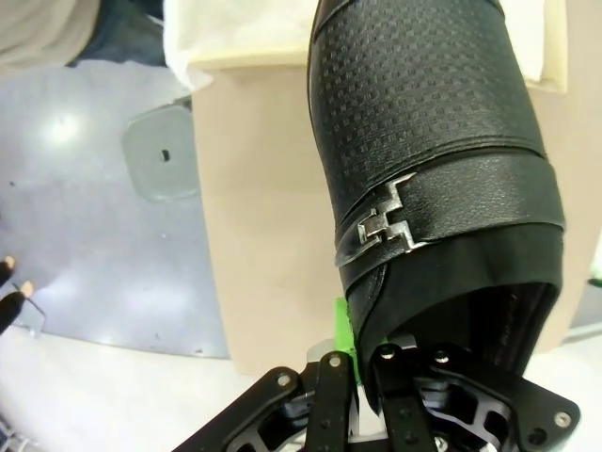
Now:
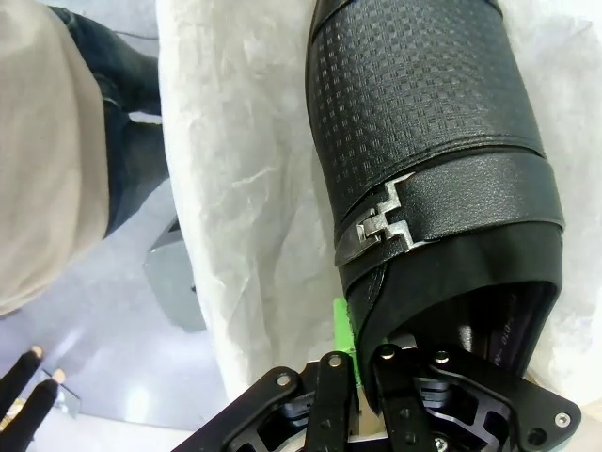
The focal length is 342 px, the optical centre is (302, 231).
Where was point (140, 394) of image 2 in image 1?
[103, 307]
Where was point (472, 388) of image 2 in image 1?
on the gripper
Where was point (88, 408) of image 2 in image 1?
[52, 326]
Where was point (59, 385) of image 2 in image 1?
[26, 299]
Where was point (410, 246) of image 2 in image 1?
moved
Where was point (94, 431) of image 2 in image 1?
[55, 354]
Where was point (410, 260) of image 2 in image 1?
on the gripper
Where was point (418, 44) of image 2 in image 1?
moved
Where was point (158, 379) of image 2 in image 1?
[121, 289]
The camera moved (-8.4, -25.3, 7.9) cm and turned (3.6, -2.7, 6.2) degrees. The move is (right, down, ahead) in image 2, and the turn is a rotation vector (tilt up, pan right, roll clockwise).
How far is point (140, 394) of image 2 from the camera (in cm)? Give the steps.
Match in image 1: (103, 307)
Lens distortion: too large to triangulate
Depth ≈ 158.7 cm
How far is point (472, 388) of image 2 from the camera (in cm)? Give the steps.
Match in image 1: it moves with the camera, so can't triangulate
Depth ≈ 8.8 cm
